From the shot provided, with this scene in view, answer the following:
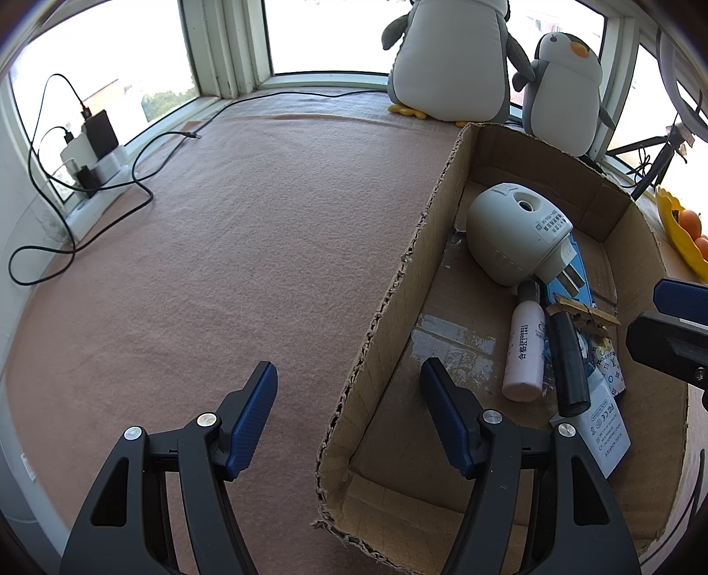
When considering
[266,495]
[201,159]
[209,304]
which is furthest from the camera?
[201,159]

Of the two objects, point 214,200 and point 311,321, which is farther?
point 214,200

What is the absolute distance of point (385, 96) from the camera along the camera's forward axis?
0.370m

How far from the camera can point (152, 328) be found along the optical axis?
0.143m

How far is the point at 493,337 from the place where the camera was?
13.2 centimetres

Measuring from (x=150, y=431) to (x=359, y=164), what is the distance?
26.1cm

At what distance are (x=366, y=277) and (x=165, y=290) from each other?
0.457 ft

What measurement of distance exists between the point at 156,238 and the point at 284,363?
0.169 m

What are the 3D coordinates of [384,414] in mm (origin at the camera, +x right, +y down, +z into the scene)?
(17, 54, 114)

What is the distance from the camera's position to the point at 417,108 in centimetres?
30.0

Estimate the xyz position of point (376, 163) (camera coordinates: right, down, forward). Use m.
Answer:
(0.027, -0.121, 0.231)

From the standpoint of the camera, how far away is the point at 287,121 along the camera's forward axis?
305 millimetres

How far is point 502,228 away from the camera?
122 mm

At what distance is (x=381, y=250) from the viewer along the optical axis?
0.563 ft

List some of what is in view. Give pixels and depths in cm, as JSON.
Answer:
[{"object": "pink tube", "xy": [525, 350], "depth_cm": 11.0}]

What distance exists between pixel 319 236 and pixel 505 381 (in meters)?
0.143

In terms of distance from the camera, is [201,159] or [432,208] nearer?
[432,208]

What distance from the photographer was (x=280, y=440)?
0.365ft
